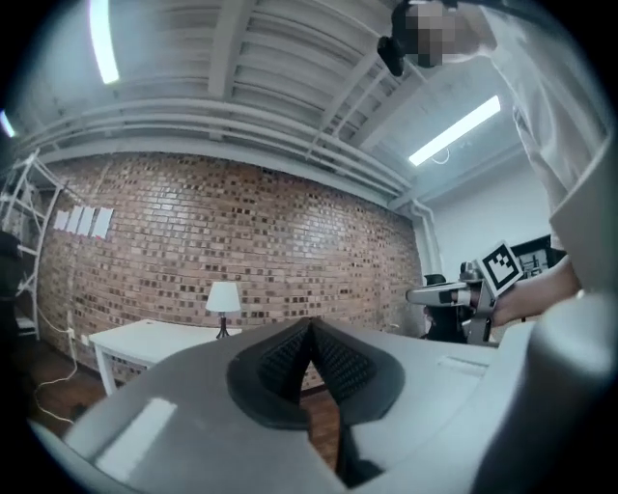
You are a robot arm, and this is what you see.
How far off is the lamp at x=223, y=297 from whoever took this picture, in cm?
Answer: The camera is 77.6 cm from the lamp at x=223, y=297.
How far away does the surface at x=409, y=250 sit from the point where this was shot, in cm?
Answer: About 239.8 cm.
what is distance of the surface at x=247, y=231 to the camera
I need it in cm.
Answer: I'd say 125.9 cm.
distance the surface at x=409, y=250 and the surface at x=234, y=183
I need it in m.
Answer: Estimated: 2.952 m.
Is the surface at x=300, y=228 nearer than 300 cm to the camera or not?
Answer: Yes
